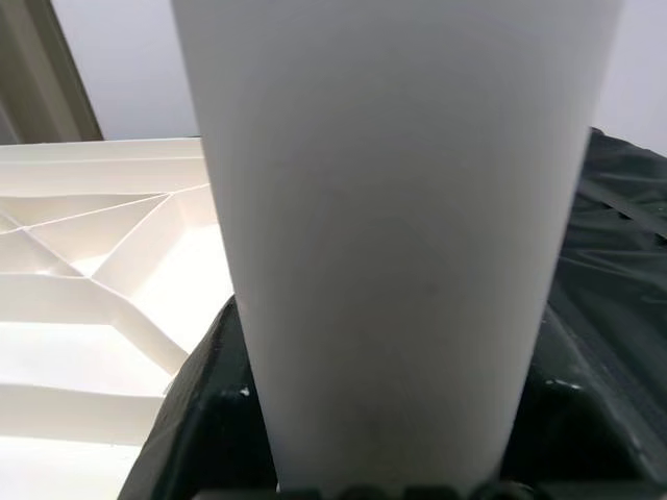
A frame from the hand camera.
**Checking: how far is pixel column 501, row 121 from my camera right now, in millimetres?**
~45 mm

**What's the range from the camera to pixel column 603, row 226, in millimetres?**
~304 mm

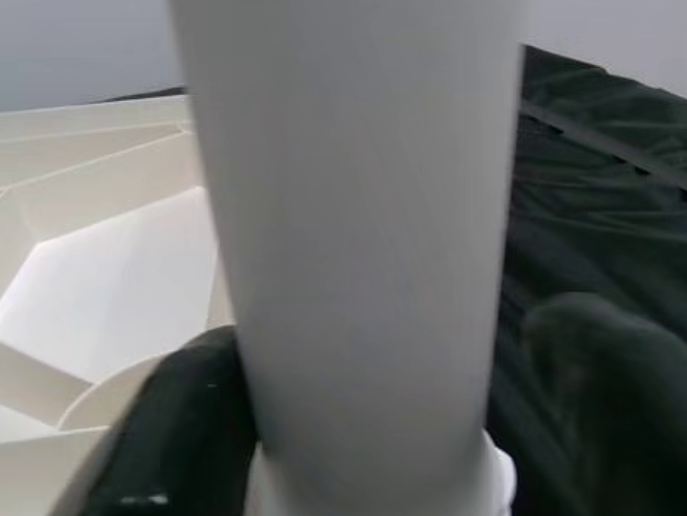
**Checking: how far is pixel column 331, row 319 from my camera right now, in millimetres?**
~68 mm

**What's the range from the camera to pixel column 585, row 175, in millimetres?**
~406 mm

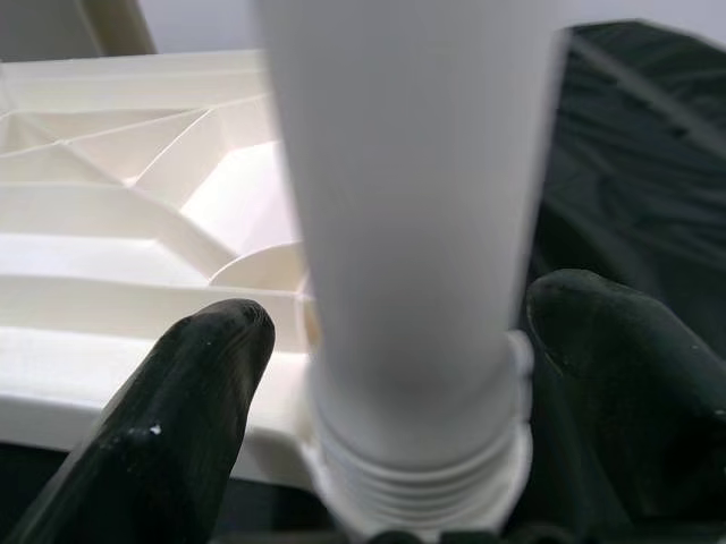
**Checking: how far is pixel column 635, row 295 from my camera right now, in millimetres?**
~79 mm

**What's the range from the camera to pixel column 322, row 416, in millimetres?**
~94 mm

